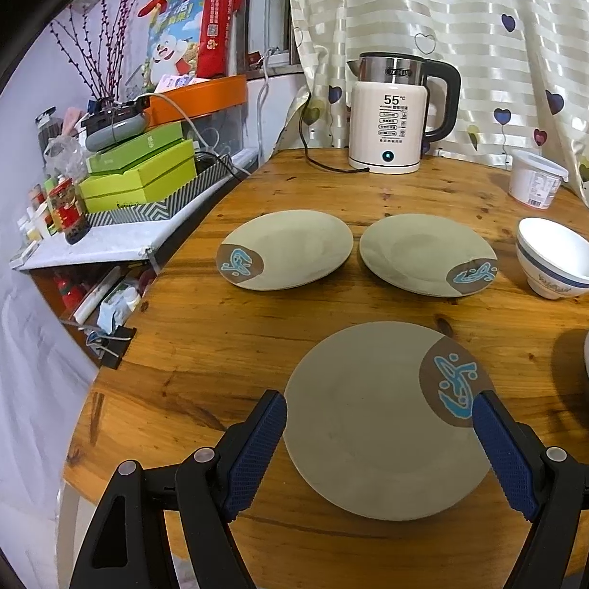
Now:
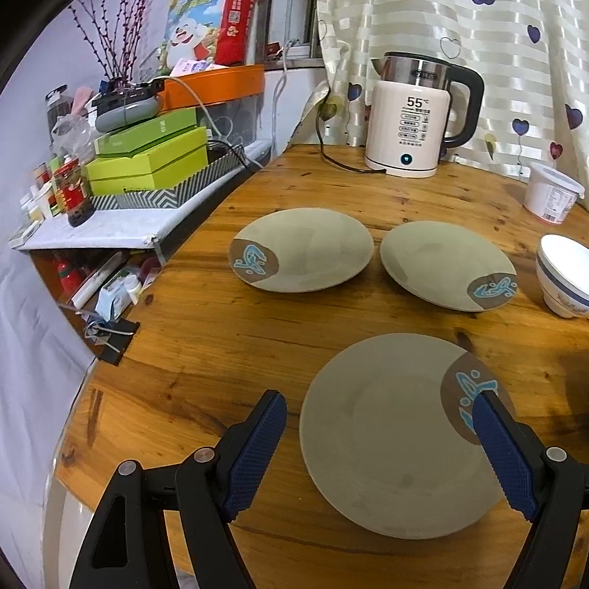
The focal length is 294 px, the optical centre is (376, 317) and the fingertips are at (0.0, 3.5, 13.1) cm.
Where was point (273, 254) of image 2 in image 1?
[258, 256]
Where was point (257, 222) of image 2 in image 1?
[242, 227]
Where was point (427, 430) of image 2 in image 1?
[407, 413]
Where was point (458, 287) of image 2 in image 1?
[438, 275]
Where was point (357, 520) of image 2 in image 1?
[338, 502]
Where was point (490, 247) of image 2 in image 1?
[470, 234]
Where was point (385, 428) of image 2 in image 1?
[365, 413]
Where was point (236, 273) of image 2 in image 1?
[223, 276]
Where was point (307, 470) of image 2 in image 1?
[289, 454]
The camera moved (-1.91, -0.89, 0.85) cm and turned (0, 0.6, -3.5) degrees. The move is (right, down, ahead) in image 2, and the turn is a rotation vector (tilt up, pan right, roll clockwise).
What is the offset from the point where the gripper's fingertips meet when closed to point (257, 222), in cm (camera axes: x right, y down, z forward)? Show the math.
Match in image 1: (242, 227)
Lens distortion: too large to triangulate
Estimated depth ≈ 30.9 cm
Right of the camera ≈ -13.8 cm
Down from the camera ≈ -11.0 cm
From the fingertips = (right, down, depth) - fingertips = (-13.8, -11.0, 30.9) - (0.0, 3.5, 13.1) = (-13.8, -14.5, 17.8) cm
Would the fingertips close on that exact spot? no
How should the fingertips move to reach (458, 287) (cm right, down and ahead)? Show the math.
Match in image 1: (438, 275)
Lens distortion: small
Without the rotation = (438, 275) rotated by (0, -0.6, 3.5) degrees = (437, 279)
Shift in x = 437 - 458 = -21 px
Pixels from centre = 437 - 376 = 61 px
Depth = (focal length × move right - pixels from centre × move ahead) / shift = (294 × (-1.91) - 61 × 0.85) / (-21) = (-561.54 - 51.85) / (-21) = -613.39 / (-21) = 29.2 cm
Right of the camera ≈ 8.4 cm
Down from the camera ≈ -3.0 cm
From the fingertips = (right, down, depth) - fingertips = (8.4, -3.0, 29.2) - (0.0, 3.5, 13.1) = (8.4, -6.5, 16.1) cm
Would the fingertips close on that exact spot? no
